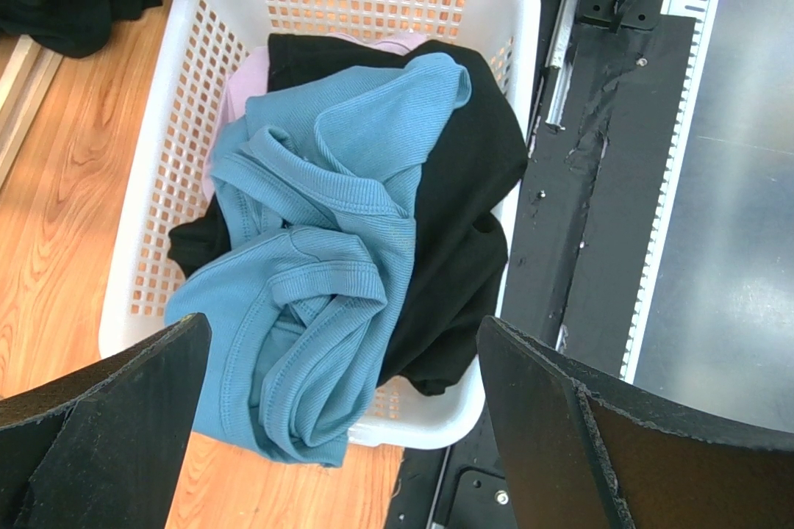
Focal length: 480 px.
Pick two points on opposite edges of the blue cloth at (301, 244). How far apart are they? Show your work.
Actual size ~ 25.6 cm
Edges: (237, 445), (359, 67)
Size in pixels = sqrt((359 - 237)**2 + (445 - 67)**2) = 397 px
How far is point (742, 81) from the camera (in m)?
0.42
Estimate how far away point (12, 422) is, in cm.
6.6
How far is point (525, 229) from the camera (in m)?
0.42
